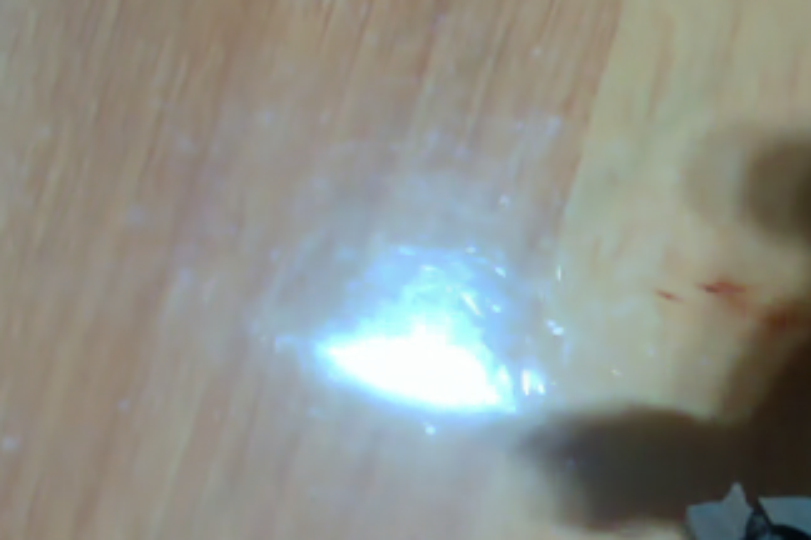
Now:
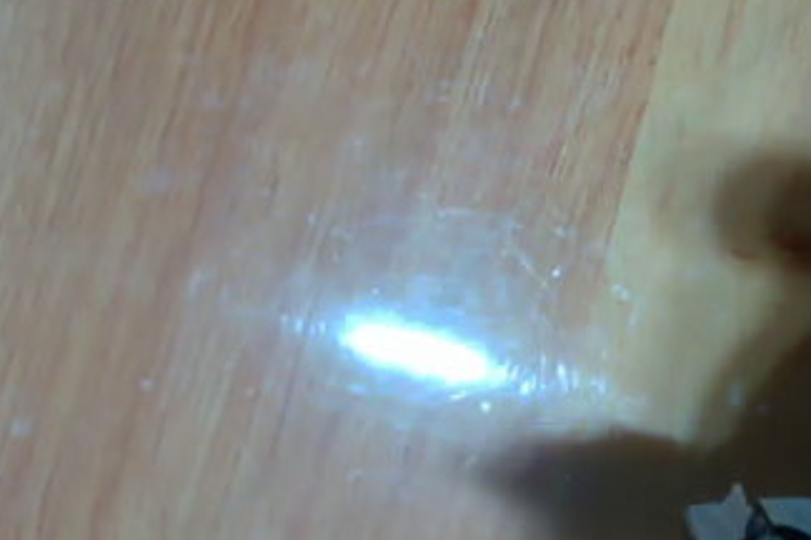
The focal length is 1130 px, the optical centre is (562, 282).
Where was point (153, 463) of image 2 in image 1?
[128, 476]
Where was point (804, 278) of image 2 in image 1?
[724, 317]
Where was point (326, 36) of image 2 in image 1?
[290, 88]
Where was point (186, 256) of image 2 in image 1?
[160, 287]
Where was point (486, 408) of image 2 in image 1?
[431, 432]
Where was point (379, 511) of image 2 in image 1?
[333, 522]
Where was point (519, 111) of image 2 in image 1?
[465, 159]
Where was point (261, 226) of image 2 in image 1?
[229, 261]
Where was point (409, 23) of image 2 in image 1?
[366, 78]
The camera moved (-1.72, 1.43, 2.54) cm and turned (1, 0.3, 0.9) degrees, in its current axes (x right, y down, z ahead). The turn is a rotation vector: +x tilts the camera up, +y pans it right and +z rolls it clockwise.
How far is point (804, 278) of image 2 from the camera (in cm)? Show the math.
In image 1: (724, 317)
Lens distortion: small
Without the rotation = (724, 317) rotated by (-1, -0.3, -0.9) degrees = (719, 334)
Parallax in x = 719 - 804 = -85 px
Pixels from centre = 719 - 562 = 157 px
Depth = (focal length * move right - pixels from centre * move ahead) / parallax = (1130 * (-1.72) - 157 * 2.54) / (-85) = (-1943.6 - 398.78) / (-85) = -2342.38 / (-85) = 27.6 cm
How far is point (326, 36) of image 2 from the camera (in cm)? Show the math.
In image 1: (290, 88)
Lens distortion: small
Without the rotation = (290, 88) rotated by (-1, -0.3, -0.9) degrees = (282, 112)
Parallax in y = 112 - 36 = 76 px
Pixels from centre = 112 - 282 = -170 px
Depth = (focal length * move down - pixels from centre * move ahead) / parallax = (1130 * 1.43 - (-170) * 2.54) / 76 = (1615.9 - (-431.8)) / 76 = 2047.7 / 76 = 26.9 cm
